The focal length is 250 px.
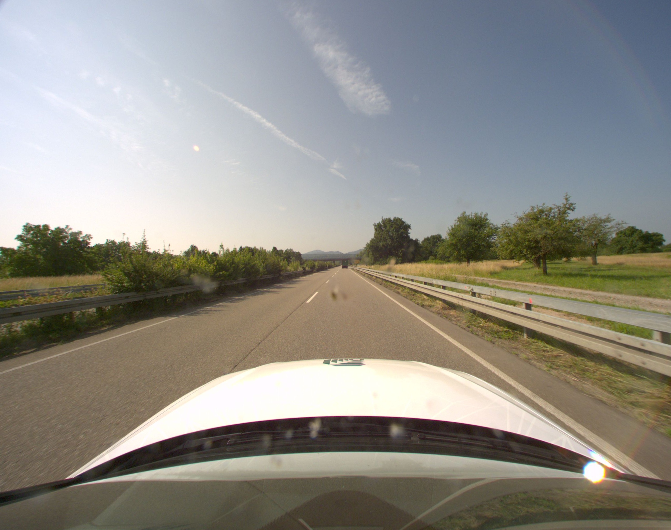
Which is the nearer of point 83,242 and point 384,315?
point 384,315

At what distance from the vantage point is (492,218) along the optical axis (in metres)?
31.2

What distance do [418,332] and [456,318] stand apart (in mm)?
2285

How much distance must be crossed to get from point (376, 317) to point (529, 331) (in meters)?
3.66

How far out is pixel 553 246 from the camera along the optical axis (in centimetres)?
1766

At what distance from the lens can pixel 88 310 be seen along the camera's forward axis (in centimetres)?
712

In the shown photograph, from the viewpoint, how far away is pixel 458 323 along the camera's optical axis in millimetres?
6682

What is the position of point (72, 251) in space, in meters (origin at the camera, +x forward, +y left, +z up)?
(40.66, 43.36, 1.90)

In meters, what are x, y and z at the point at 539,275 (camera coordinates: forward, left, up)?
(17.42, -13.84, -0.82)

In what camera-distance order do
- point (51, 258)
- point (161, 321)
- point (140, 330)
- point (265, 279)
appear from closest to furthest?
point (140, 330), point (161, 321), point (265, 279), point (51, 258)

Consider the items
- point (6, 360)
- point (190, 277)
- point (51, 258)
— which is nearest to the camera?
point (6, 360)

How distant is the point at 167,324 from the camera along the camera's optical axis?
693cm

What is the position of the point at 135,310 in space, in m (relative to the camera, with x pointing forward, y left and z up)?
(8.57, 7.00, -1.60)

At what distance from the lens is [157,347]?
4862mm

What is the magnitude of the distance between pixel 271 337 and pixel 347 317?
102 inches

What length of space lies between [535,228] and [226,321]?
20732 mm

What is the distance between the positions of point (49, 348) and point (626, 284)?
72.0ft

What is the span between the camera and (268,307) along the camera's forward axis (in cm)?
954

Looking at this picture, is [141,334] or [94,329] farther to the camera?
[94,329]

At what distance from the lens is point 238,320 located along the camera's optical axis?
23.7 ft

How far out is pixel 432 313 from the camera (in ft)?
25.5

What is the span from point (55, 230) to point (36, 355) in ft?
182

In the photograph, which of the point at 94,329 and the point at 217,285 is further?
the point at 217,285
